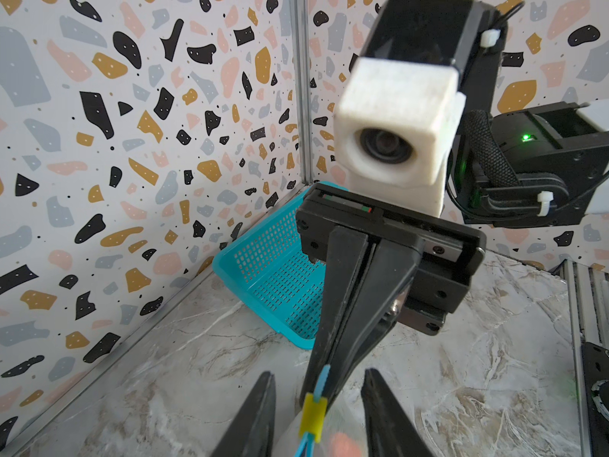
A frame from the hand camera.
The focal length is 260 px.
**How far is the yellow slider at (314, 413) from me, looking through this camera? (in cm)**
approx. 9.6cm

**I want to know how far the surface at (136, 20) is from the yellow slider at (314, 413). (in cm)**
approx. 51.8cm

**Guess how far the surface at (471, 414) is from the lens. (in cm)**
approx. 38.0cm

**At what distance from the camera does the surface at (306, 312) appear? (in cm)**
approx. 52.1cm

**Along the viewing direction, how far away is the surface at (181, 323)? (in cm)**
approx. 52.3cm

